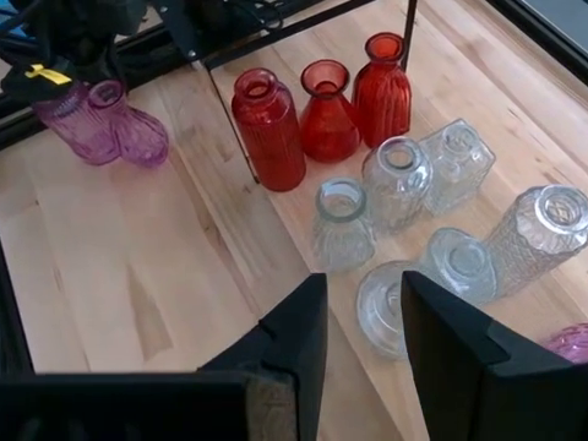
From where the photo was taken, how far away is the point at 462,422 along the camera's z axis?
2.59 inches

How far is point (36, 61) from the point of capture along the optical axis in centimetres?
36.9

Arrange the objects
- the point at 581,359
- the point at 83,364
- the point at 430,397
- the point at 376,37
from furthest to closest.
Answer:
the point at 83,364 → the point at 376,37 → the point at 581,359 → the point at 430,397

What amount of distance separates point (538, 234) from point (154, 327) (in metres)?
0.369

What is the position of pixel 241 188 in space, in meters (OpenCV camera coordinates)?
(-0.061, -0.039, 0.485)

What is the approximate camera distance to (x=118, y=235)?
0.478 meters

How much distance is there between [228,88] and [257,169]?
21.1 centimetres

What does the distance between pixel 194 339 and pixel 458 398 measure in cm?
38.4

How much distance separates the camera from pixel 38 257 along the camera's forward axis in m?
0.479

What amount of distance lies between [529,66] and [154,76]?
0.515 m

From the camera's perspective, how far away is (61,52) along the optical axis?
15.14 inches

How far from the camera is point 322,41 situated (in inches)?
22.39

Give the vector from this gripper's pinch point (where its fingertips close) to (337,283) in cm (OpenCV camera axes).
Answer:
(2.2, 4.1, 26.8)

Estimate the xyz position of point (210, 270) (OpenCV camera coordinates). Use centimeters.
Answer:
(-9.1, 5.5, 44.6)

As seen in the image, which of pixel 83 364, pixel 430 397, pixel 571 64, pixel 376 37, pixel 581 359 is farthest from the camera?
pixel 571 64

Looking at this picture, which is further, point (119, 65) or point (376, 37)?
point (119, 65)

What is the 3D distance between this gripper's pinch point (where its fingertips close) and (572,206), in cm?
21.0

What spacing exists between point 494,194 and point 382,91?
0.603 feet

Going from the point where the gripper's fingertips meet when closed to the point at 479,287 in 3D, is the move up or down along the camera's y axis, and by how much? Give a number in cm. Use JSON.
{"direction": "down", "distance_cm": 3.2}

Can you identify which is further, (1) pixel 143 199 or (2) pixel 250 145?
(1) pixel 143 199

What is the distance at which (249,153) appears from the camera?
0.372 meters

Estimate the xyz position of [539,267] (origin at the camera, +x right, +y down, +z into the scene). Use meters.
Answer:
(0.175, 0.034, 0.269)

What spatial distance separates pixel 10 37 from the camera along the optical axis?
1.506ft

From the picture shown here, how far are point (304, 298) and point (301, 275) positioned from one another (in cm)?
34.6

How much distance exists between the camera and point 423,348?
0.274 feet

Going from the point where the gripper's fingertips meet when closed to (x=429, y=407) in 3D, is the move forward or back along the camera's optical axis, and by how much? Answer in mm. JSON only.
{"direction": "back", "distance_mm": 26}

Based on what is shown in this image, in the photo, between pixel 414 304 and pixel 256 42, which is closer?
pixel 414 304
